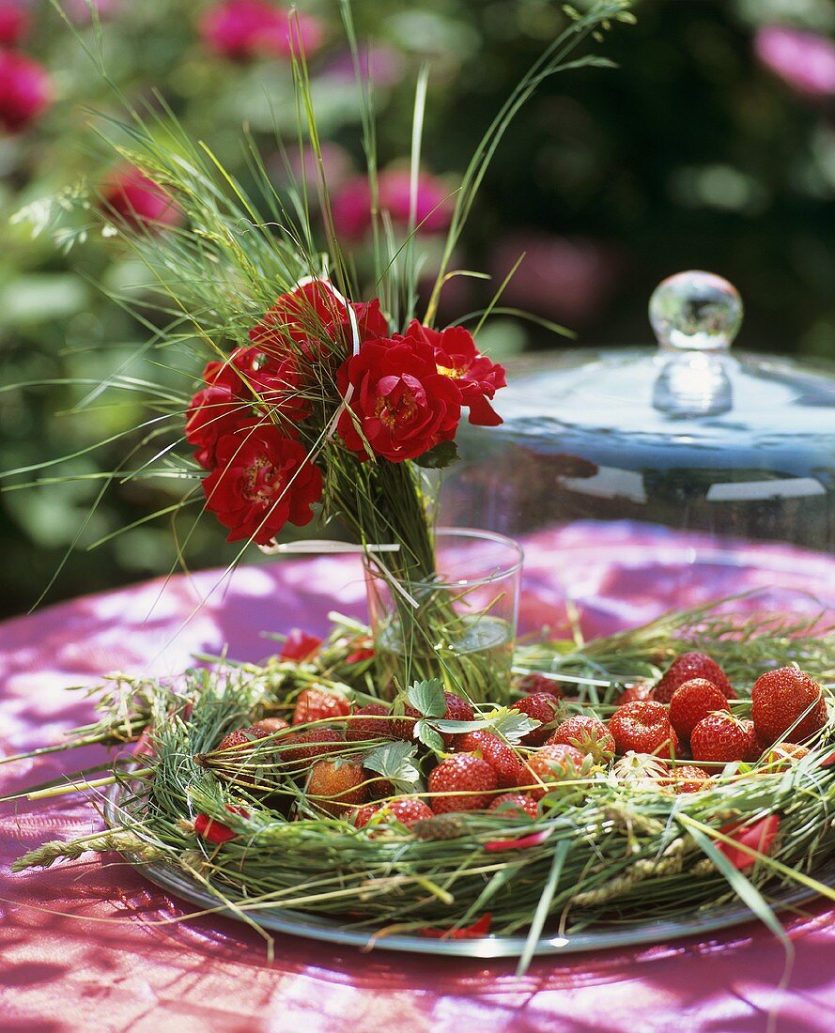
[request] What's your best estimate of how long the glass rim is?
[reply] 6.8 centimeters.
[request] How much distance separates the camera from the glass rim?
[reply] 81.2 centimeters.
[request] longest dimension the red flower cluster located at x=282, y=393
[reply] 11.3 centimeters.
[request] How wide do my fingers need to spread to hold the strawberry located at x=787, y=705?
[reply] 3.1 centimeters.
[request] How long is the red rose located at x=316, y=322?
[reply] 5.1 centimeters.
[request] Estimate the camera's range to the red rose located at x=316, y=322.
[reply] 69.2 centimeters.
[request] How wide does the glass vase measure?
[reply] 7.1 centimeters.
